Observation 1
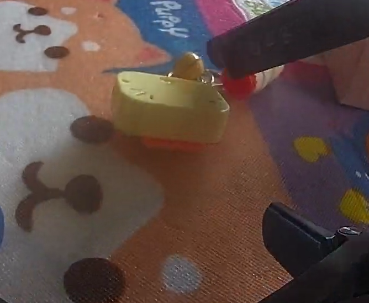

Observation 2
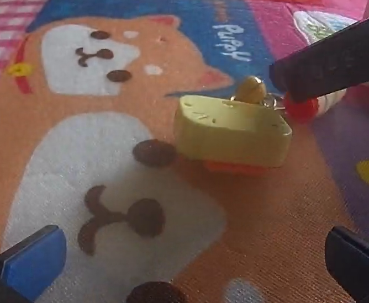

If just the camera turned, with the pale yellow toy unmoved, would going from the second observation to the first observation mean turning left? No
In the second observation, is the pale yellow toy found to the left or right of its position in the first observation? Right
